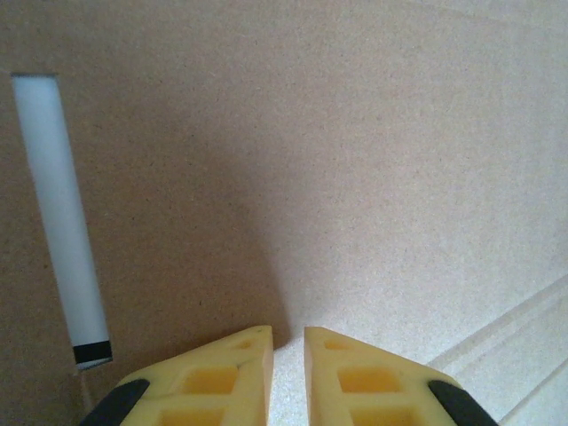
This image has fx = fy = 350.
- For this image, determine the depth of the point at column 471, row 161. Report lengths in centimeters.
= 13.9
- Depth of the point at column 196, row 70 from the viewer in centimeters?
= 7.7
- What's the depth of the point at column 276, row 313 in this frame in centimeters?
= 9.8
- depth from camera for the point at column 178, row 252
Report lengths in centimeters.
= 8.1
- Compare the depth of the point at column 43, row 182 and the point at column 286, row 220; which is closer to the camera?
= point at column 43, row 182
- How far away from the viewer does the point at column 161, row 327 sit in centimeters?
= 8.1
